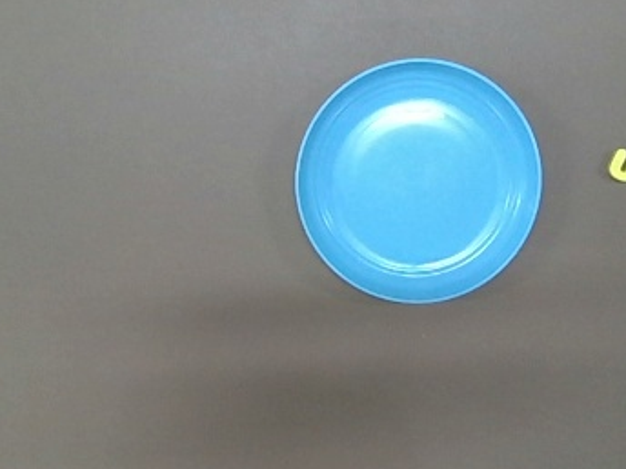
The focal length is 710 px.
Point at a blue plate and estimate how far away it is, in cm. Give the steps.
Location: (419, 166)
Edge pixels: (332, 268), (505, 94)
Size in pixels = √((505 - 332)² + (268 - 94)²) = 245 px
Physical size ≈ 19.6 cm
Depth = focal length × physical size / size in pixels = 710 × 19.6 / 245 = 56.8 cm
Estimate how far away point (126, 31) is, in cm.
58.0
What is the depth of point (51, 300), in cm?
61.8
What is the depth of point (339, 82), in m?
0.580
